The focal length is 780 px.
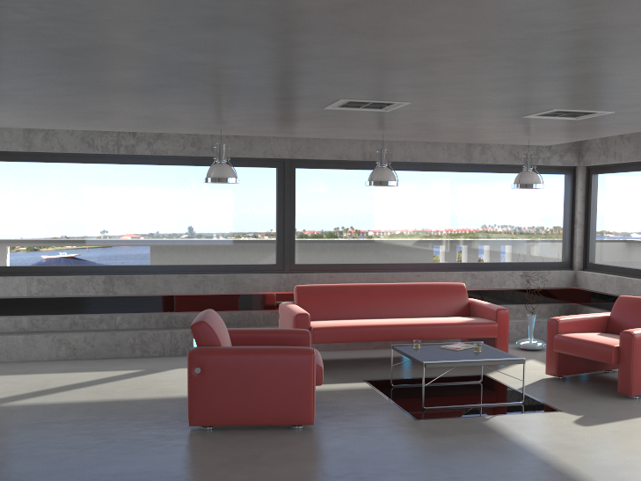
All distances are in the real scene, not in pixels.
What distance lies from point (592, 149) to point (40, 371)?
25.1ft

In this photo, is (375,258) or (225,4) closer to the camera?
(225,4)

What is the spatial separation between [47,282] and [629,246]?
24.4 ft

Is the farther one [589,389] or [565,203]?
[565,203]

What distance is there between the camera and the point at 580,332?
840 centimetres

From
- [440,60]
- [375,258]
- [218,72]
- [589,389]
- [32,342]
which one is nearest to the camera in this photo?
[440,60]

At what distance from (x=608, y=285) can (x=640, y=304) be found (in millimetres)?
2083

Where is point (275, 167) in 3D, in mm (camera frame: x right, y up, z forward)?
(-581, 945, 10190)

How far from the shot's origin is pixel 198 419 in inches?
248

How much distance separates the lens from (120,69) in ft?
15.7

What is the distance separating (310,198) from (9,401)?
464cm

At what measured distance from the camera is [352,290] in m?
9.57

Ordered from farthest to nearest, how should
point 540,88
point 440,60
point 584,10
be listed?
point 540,88
point 440,60
point 584,10

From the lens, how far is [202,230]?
1007 centimetres

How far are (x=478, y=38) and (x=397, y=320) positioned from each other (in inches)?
222

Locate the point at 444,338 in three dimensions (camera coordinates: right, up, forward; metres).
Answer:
(1.43, -1.12, 8.90)

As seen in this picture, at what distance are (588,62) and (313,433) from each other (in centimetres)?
354

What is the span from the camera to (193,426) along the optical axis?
6.31 m

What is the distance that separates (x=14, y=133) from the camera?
369 inches

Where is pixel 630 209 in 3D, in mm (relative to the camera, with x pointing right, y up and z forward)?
(4085, 405, 10197)

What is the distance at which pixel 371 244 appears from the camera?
417 inches

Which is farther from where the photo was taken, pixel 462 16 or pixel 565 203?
pixel 565 203

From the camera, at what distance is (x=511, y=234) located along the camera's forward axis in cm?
1105
